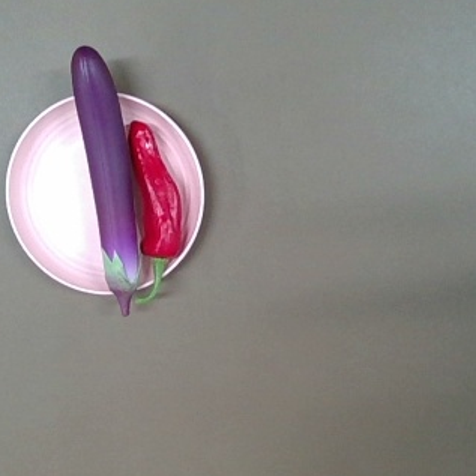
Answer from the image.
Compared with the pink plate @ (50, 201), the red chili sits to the right in the photo.
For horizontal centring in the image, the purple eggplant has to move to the right.
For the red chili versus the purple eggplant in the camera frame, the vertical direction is down.
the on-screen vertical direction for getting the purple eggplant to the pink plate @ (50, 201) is down
